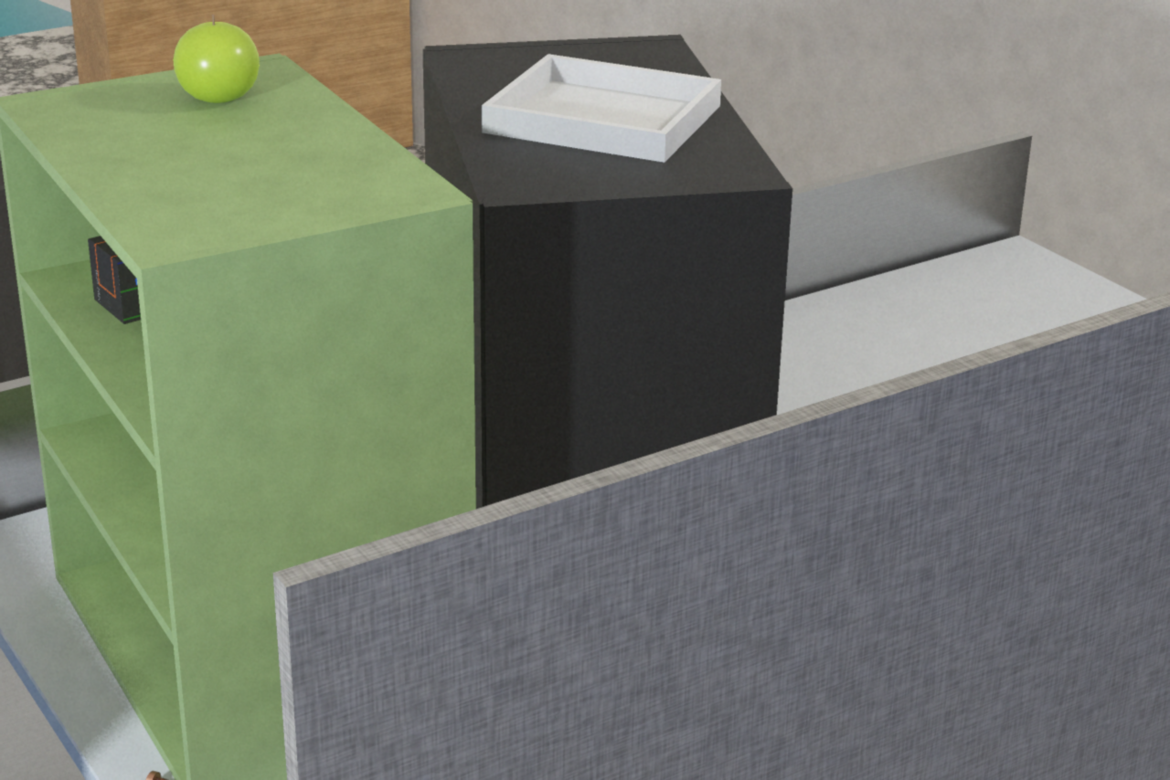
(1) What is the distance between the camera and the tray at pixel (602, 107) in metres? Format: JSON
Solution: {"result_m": 2.13}
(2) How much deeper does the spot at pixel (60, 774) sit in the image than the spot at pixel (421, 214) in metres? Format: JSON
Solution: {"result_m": 0.83}
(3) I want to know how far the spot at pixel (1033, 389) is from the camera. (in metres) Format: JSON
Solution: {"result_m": 1.66}
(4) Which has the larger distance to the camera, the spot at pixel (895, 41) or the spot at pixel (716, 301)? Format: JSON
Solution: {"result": "spot at pixel (895, 41)"}
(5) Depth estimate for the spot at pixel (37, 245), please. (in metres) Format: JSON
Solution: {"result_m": 2.06}
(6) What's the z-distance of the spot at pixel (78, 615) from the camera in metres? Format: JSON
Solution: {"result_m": 2.19}
